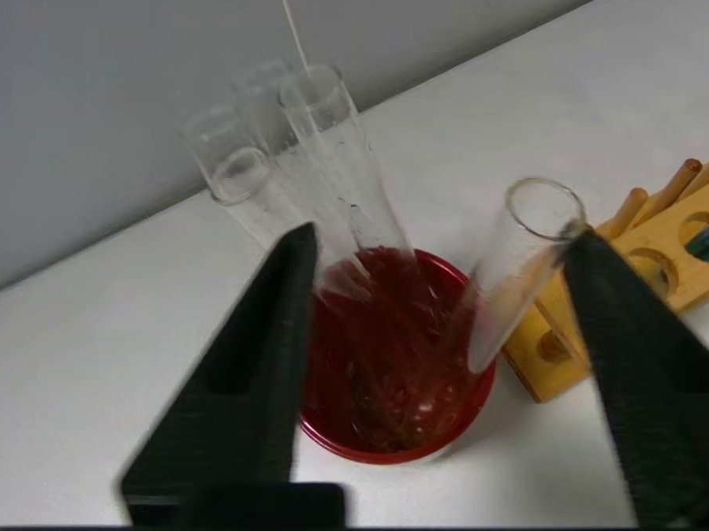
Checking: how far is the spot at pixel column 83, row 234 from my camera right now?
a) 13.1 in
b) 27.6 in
a) 13.1 in
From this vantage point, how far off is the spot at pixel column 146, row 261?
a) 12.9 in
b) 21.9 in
a) 12.9 in
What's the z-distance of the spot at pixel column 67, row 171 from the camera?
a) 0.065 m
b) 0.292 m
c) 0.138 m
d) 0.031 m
b) 0.292 m
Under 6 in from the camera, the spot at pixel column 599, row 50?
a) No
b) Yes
a) No
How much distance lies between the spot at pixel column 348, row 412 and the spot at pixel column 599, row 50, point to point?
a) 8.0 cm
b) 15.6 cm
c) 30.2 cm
c) 30.2 cm
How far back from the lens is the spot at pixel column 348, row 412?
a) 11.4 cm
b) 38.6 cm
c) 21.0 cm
c) 21.0 cm
